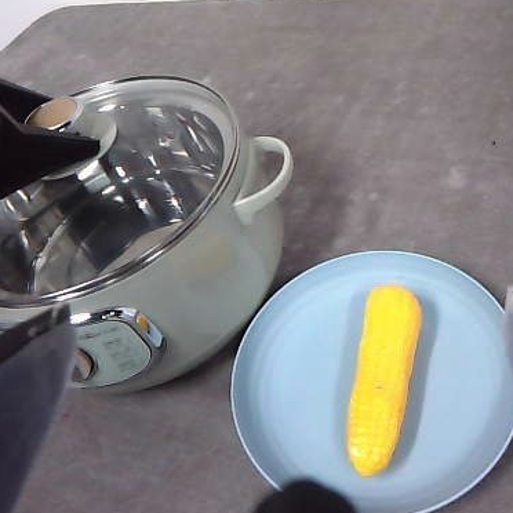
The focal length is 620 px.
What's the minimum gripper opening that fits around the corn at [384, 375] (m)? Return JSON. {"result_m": 0.036}
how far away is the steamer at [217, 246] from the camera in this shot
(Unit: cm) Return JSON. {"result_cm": 42.1}
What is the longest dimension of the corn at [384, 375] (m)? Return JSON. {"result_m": 0.128}
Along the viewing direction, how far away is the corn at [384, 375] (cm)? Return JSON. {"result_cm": 40.2}
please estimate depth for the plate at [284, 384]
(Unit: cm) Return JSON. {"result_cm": 45.0}
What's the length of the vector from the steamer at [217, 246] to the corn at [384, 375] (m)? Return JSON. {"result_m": 0.139}
